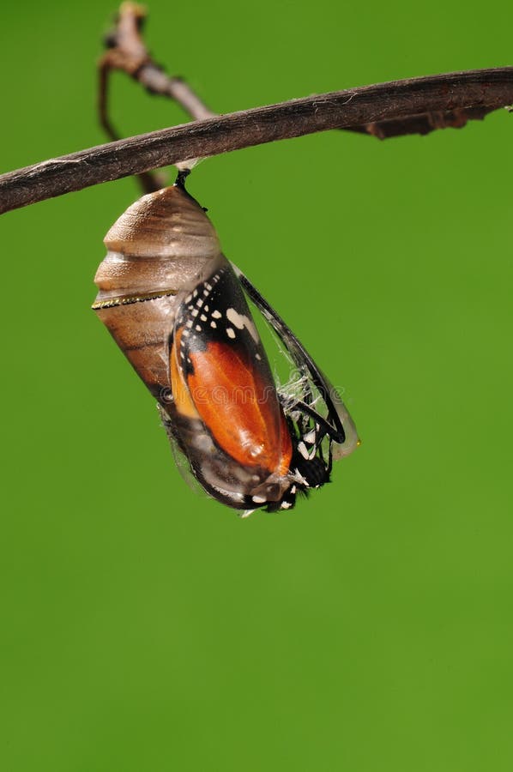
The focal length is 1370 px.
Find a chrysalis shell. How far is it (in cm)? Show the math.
Pixel: (216, 359)
Endpoints: (126, 213), (298, 491)
Span in the image = sqrt((298 - 126)^2 + (491 - 213)^2) = 327 px
Actual span ≈ 2.2 cm
Distance from the camera = focal length * actual span / span in the image = 1370 * 2.2 / 327 = 9.2 cm
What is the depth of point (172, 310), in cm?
9.2
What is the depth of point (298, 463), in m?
0.095
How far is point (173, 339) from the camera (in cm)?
9.2
